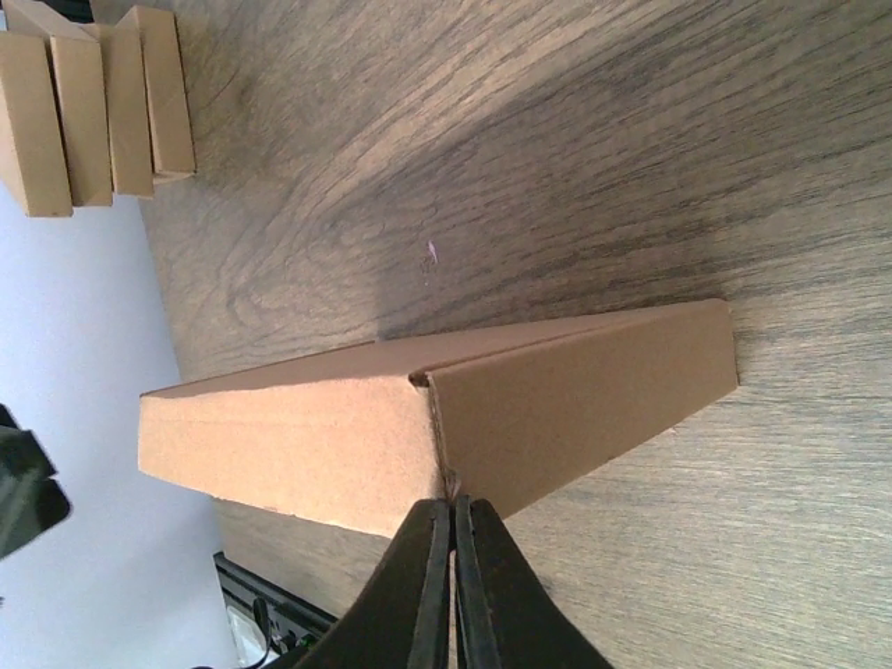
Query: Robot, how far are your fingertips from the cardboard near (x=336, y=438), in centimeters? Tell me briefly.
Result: The cardboard near (x=336, y=438) lies roughly 3.4 centimeters from the fingertips.
